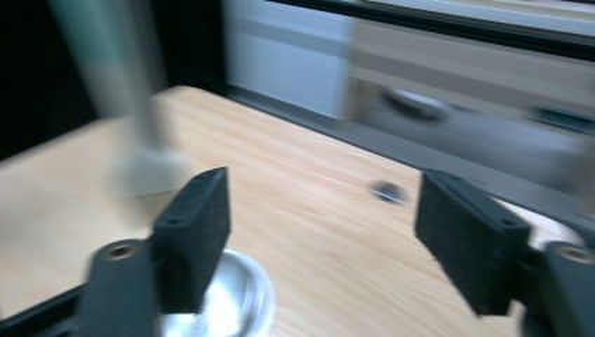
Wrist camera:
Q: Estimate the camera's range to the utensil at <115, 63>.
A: ~147 millimeters
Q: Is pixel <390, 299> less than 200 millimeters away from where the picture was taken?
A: No
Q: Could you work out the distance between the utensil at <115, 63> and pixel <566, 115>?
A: ~1527 millimeters
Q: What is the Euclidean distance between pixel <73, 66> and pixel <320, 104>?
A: ~1104 millimeters
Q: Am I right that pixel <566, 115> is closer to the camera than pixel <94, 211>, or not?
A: No
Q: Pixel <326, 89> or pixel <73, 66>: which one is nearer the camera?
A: Pixel <73, 66>
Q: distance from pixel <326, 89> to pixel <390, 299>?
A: ~1377 millimeters
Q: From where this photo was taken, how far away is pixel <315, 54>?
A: ~1525 millimeters
